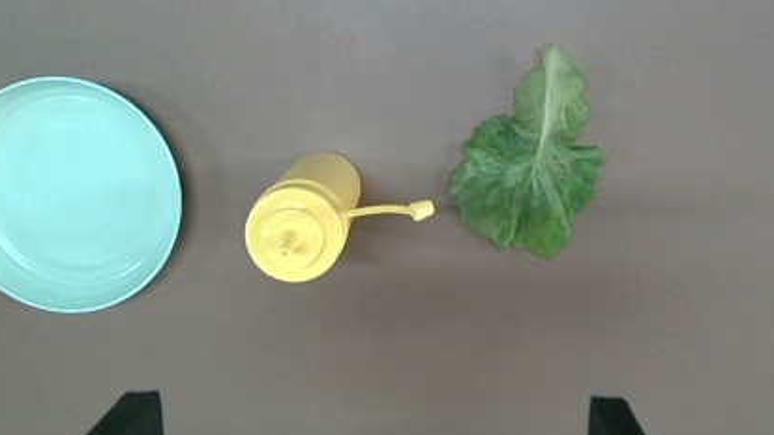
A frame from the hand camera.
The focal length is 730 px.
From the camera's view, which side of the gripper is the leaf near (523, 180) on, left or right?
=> right
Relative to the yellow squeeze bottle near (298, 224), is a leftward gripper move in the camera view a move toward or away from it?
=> toward
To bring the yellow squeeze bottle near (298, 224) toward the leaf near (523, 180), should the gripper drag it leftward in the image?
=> no
